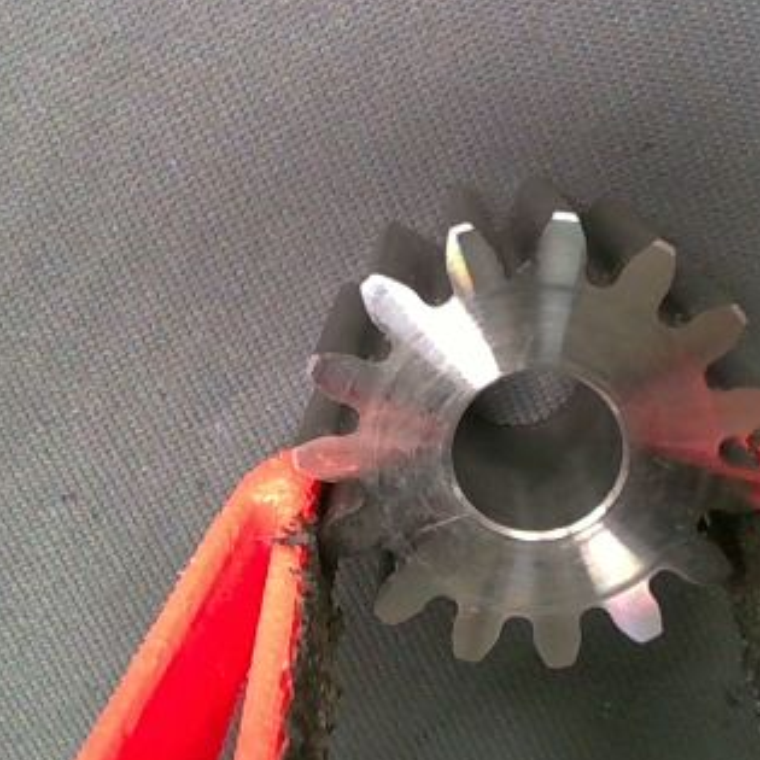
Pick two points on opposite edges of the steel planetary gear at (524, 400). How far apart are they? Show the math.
Physical span ≈ 3.9 cm
Edges: (446, 250), (650, 639)
Span in the image = √((650 − 446)² + (639 − 250)²) = 439 px
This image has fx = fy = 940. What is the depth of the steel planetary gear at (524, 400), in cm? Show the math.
Depth = focal length × physical span / span in the image = 940 × 3.9 / 439 = 8.4 cm
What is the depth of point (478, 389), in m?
0.079
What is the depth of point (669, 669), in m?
0.111
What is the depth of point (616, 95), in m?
0.100
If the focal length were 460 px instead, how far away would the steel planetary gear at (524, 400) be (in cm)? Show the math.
Depth = focal length × physical span / span in the image = 460 × 3.9 / 439 = 4.1 cm
